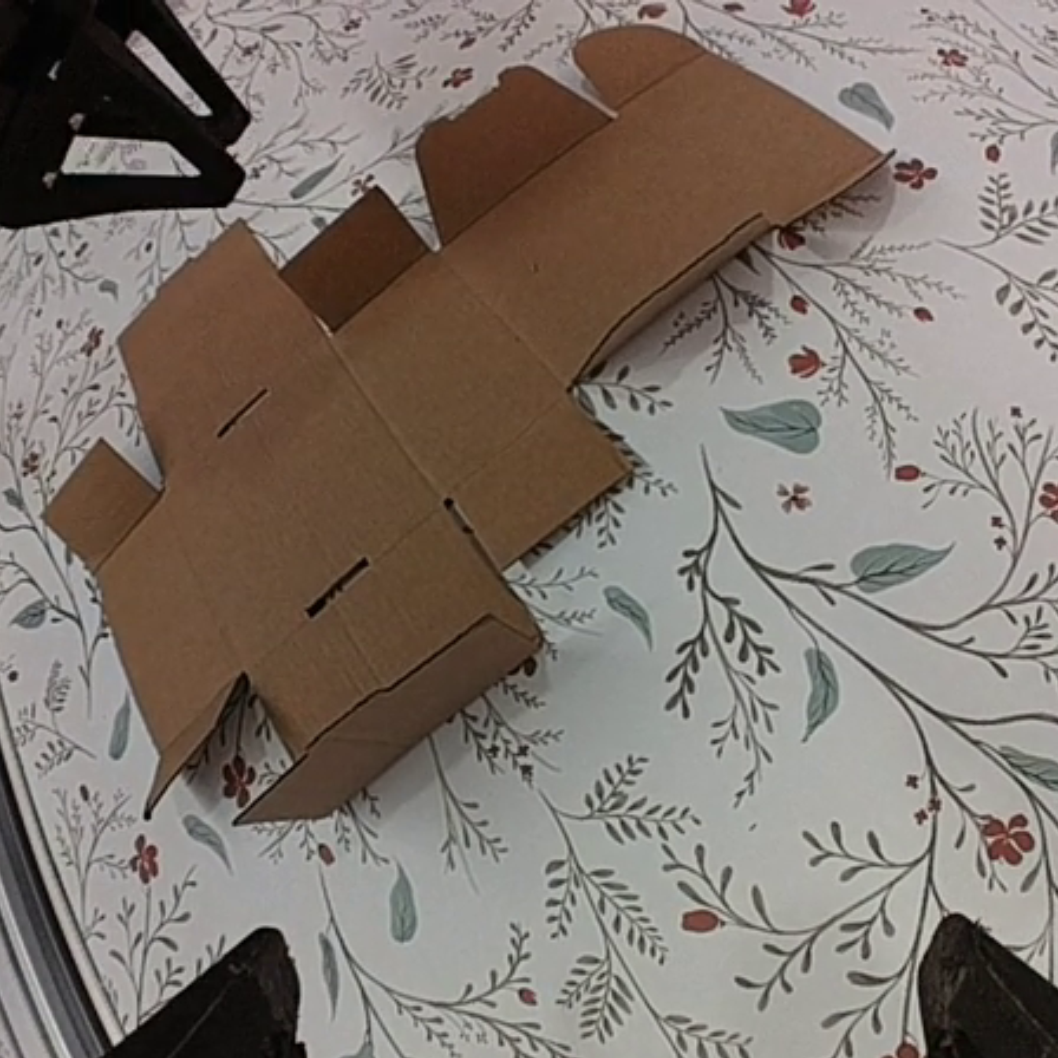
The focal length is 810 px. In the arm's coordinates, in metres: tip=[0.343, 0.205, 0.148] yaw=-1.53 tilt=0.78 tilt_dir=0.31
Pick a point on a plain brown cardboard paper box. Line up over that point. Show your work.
Plain brown cardboard paper box: pixel (371, 438)
Going straight down, the gripper lands at: (731, 883)
Offset right in the picture ≈ -0.127 m
Offset up in the picture ≈ 0.162 m
Picture right, in the arm's axes = (cos(yaw), sin(yaw)) = (cos(-1.53), sin(-1.53)) = (0.041, -0.999)
Picture up, in the arm's axes = (-sin(yaw), cos(yaw)) = (0.999, 0.041)
Move = offset right * picture right + offset up * picture up = -0.127 * (0.041, -0.999) + 0.162 * (0.999, 0.041) = (0.157, 0.134) m
Goal = tip + move = (0.343, 0.205) + (0.157, 0.134) = (0.500, 0.339) m
Length of the move = sqrt(0.157^2 + 0.134^2) = 0.206 m
Lined up already (within 0.02 m)? 0.206 >= 0.02, so no
